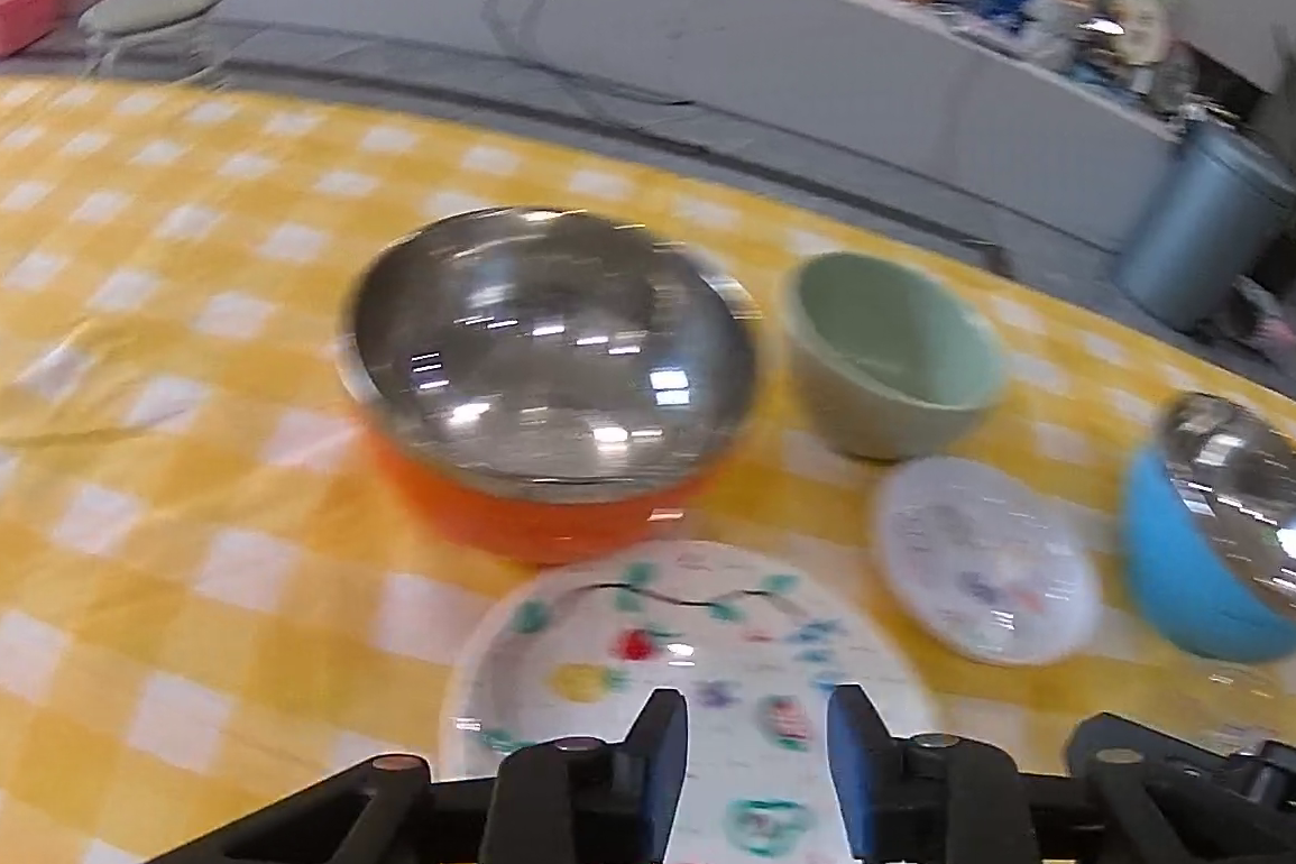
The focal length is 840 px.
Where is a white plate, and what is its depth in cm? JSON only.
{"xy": [971, 551], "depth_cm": 33.1}
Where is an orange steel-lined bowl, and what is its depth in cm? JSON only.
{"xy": [547, 374], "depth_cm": 27.4}
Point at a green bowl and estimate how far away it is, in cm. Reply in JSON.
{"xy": [895, 400], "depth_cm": 29.7}
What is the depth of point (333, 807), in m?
0.08
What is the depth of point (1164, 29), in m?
1.47
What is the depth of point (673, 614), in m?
0.26
